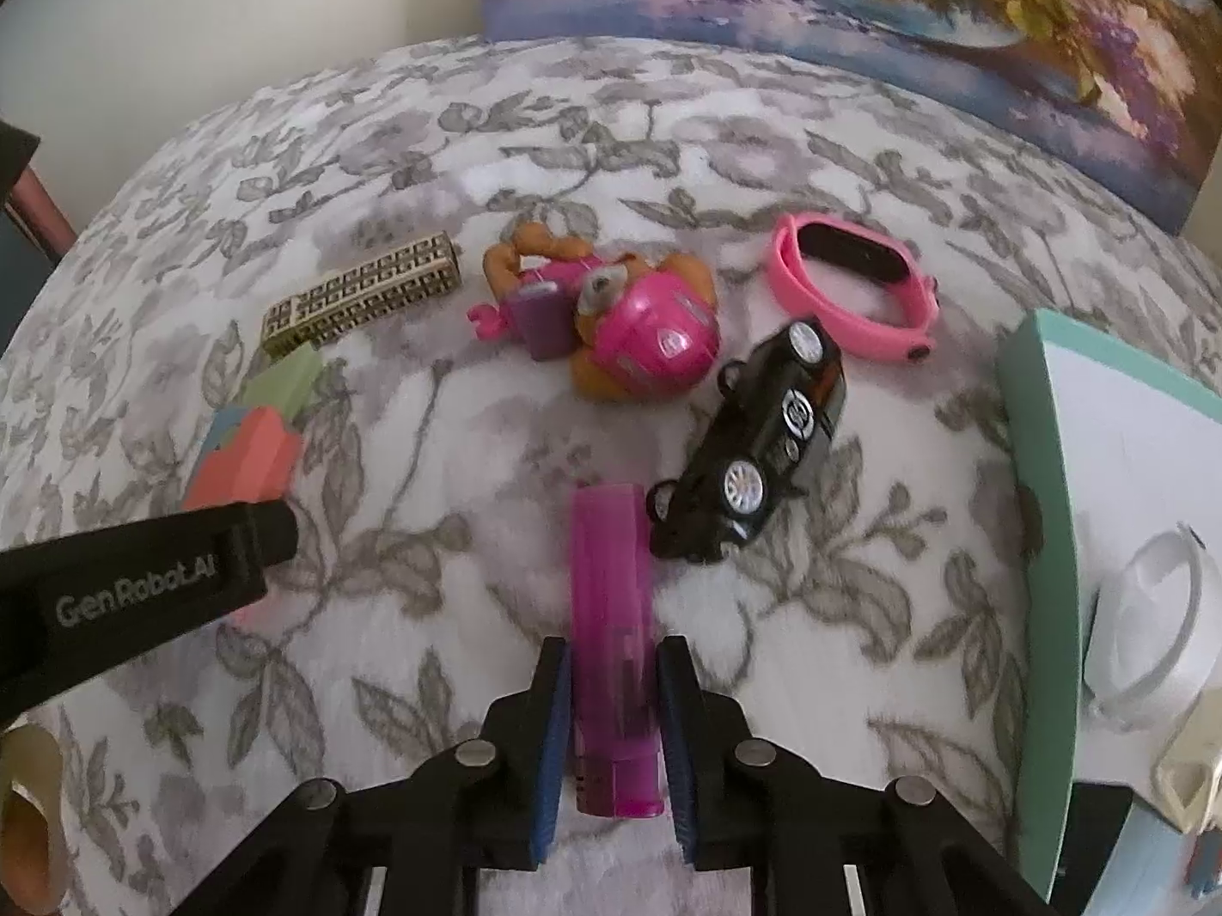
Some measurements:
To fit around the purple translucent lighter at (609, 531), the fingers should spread 18mm.
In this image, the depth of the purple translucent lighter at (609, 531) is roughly 125mm.
